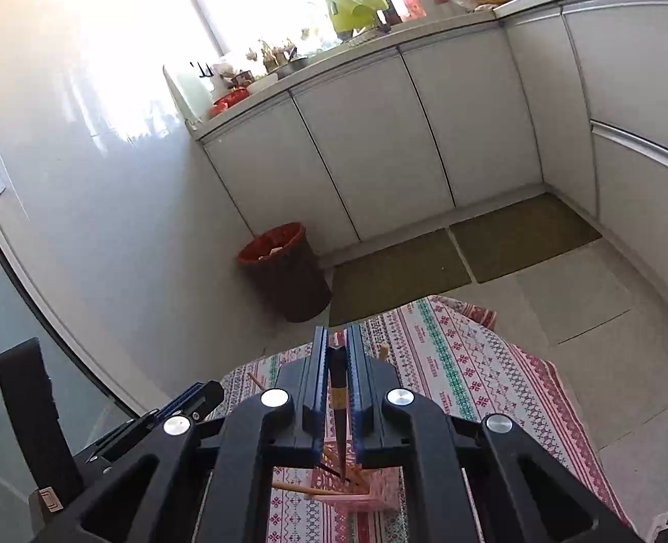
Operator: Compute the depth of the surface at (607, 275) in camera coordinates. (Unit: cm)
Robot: roughly 65 centimeters
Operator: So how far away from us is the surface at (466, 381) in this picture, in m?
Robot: roughly 0.41 meters
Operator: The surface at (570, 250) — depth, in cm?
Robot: roughly 80 centimeters
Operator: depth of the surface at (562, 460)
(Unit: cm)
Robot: roughly 24 centimeters
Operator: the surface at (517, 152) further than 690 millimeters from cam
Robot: yep
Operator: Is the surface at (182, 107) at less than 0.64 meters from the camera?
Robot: nope
